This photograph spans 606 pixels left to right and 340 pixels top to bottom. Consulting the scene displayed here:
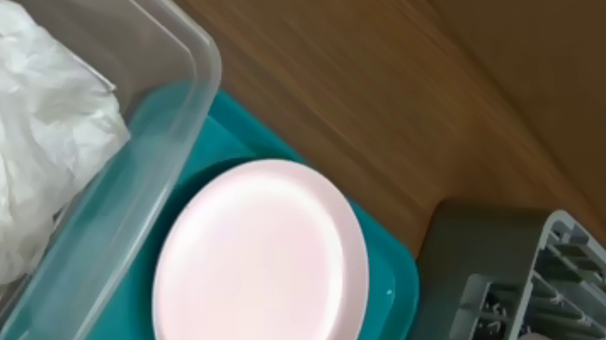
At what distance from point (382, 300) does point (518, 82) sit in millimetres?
262

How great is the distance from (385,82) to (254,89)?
13.8cm

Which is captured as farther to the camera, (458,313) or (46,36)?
(458,313)

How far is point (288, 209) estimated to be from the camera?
422 millimetres

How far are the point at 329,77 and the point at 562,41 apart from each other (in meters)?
0.212

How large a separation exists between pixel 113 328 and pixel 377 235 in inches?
9.17

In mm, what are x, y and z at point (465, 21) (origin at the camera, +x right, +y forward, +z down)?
(146, 540, -134)

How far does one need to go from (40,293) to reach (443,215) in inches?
14.43

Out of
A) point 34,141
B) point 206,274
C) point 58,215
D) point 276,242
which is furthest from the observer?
point 276,242

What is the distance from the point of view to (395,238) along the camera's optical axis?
18.79 inches

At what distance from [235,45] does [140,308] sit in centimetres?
19.6

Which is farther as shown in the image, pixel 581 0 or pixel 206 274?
pixel 581 0

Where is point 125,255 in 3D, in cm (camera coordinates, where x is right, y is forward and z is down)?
(-7.9, 23.7, 3.8)

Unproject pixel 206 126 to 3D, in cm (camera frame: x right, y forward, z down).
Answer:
(-6.7, 38.0, -2.9)

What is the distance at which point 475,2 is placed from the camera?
1.691 feet

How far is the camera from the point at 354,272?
1.480 ft

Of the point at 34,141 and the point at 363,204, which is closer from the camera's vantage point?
the point at 34,141

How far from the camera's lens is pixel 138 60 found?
306mm

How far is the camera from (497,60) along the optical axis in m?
0.567

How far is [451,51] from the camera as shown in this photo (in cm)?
55.5

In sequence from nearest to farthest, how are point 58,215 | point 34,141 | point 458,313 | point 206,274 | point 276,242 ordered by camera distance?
point 34,141 → point 58,215 → point 206,274 → point 276,242 → point 458,313

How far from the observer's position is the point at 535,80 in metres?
0.570

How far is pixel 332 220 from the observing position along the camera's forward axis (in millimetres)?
441
